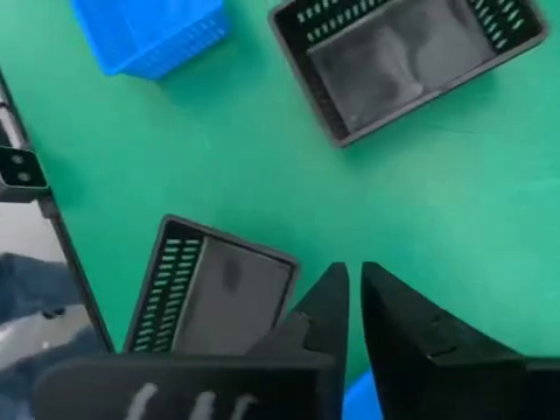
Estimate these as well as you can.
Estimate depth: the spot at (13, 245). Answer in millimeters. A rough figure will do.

About 1426 millimetres from the camera.

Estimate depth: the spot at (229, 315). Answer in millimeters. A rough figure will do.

About 341 millimetres from the camera.

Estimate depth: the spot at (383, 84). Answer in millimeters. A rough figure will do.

About 306 millimetres from the camera.

